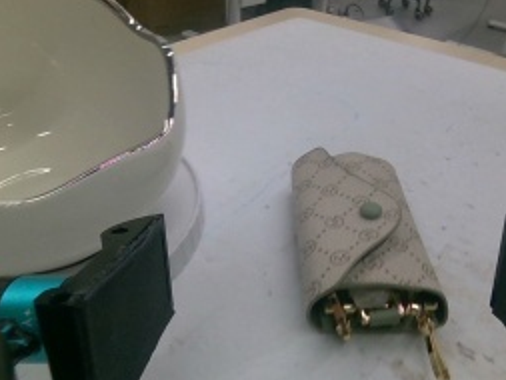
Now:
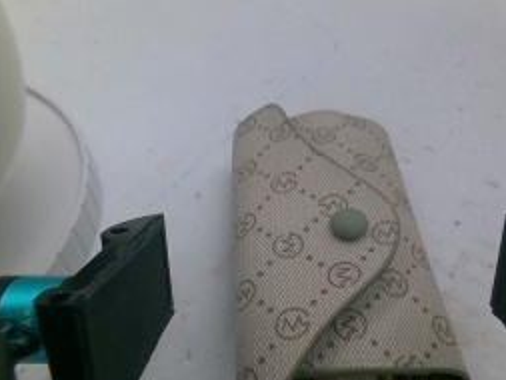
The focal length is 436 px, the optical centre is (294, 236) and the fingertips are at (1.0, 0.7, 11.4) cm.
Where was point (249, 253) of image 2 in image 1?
[310, 227]
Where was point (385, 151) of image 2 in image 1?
[392, 177]
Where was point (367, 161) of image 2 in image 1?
[381, 181]
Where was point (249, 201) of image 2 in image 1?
[307, 201]
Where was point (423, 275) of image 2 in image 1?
[416, 243]
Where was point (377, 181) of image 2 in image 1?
[387, 191]
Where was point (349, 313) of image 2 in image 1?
[372, 256]
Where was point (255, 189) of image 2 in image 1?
[311, 195]
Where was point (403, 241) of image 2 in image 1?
[404, 223]
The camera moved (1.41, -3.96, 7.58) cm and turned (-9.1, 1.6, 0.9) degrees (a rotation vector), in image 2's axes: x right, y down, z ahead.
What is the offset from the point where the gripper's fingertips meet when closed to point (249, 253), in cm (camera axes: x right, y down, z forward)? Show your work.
Same point in image 1: (310, 227)
Lens distortion: small
With the camera's turn undone = (310, 227) rotated by (9.1, -1.6, -0.9) degrees = (297, 157)
Disparity in y = 157 − 253 = -96 px
Pixels from centre = 157 − 236 = -79 px
Depth = (focal length × move down − pixels from centre × move ahead) ÷ disparity = (436 × (-3.96) − (-79) × 7.58) ÷ (-96) = (-1726.56 − (-598.82)) ÷ (-96) = -1127.74 ÷ (-96) = 11.7 cm
Right of the camera = (x − centre x) × depth ÷ focal length = (249 − 294) × 11.7 ÷ 436 = -1.2 cm
Down from the camera = (y − centre y) × depth ÷ focal length = (253 − 236) × 11.7 ÷ 436 = 0.5 cm
Offset = (right, down, depth) − fingertips = (-1.2, 0.5, 11.7) − (1.0, 0.7, 11.4) = (-2.2, -0.2, 0.3) cm
Between the fingers? maybe
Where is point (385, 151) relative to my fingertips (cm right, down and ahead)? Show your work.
Same point in image 1: (392, 177)
Lens distortion: small
With the camera's turn undone = (392, 177) rotated by (9.1, -1.6, -0.9) degrees = (381, 103)
Disparity in y = 103 − 151 = -48 px
Pixels from centre = 103 − 236 = -133 px
Depth = (focal length × move down − pixels from centre × move ahead) ÷ disparity = (436 × (-3.96) − (-133) × 7.58) ÷ (-48) = (-1726.56 − (-1008.14)) ÷ (-48) = -718.42 ÷ (-48) = 15.0 cm
Right of the camera = (x − centre x) × depth ÷ focal length = (385 − 294) × 15.0 ÷ 436 = 3.1 cm
Down from the camera = (y − centre y) × depth ÷ focal length = (151 − 236) × 15.0 ÷ 436 = -2.9 cm
Offset = (right, down, depth) − fingertips = (3.1, -2.9, 15.0) − (1.0, 0.7, 11.4) = (2.1, -3.6, 3.6) cm
Between the fingers? no
